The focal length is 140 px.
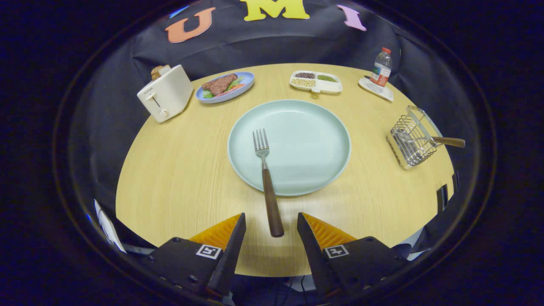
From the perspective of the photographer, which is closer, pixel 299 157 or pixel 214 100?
pixel 299 157

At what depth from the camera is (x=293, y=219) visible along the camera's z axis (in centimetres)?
16.9

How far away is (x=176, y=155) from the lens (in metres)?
0.250

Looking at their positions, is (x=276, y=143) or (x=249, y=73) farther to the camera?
(x=249, y=73)

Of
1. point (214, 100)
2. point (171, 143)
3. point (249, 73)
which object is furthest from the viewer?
point (249, 73)

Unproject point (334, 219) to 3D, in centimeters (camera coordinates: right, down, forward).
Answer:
(8.3, 10.2, 16.1)

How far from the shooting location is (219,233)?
0.093m

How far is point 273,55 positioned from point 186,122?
0.656 m

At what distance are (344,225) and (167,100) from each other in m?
0.526

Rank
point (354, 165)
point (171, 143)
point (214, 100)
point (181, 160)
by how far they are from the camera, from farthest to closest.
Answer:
point (214, 100), point (171, 143), point (181, 160), point (354, 165)

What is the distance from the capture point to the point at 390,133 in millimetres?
210

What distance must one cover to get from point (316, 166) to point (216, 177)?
16.6 cm

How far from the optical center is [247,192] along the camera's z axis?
7.76 inches

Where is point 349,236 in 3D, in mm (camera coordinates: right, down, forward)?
(61, 76, 80)

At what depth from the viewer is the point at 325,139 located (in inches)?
9.22

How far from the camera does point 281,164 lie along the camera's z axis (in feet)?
0.712

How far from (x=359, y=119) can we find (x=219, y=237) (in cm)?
35.4

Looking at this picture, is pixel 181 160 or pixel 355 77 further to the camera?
pixel 355 77

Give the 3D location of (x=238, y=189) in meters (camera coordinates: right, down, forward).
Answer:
(-0.058, 0.059, 0.200)

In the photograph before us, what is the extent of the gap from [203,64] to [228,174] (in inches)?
31.99

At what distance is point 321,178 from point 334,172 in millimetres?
21

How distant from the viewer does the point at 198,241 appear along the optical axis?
0.239ft

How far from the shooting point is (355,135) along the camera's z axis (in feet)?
0.794
